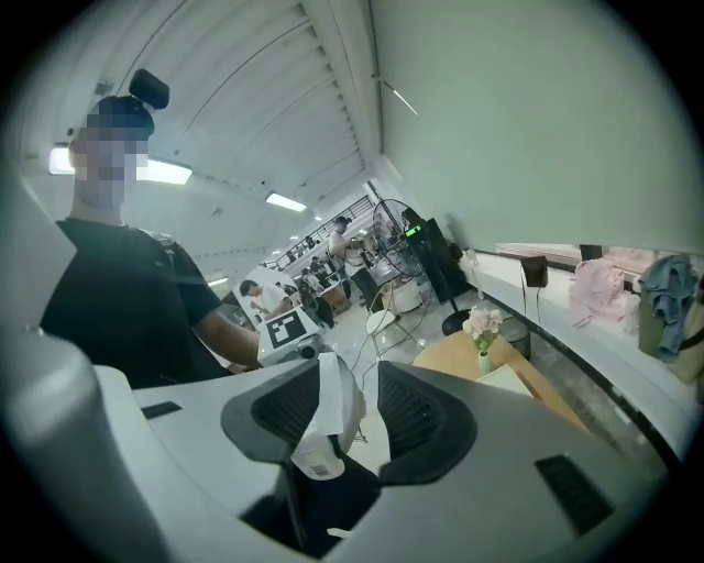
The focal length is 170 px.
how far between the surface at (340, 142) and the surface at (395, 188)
The distance is about 50.9 in.
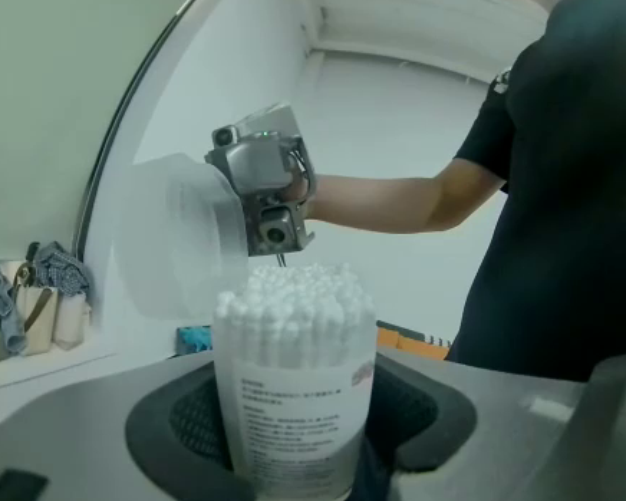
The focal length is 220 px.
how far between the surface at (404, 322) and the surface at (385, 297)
The distance is about 8.9 in.
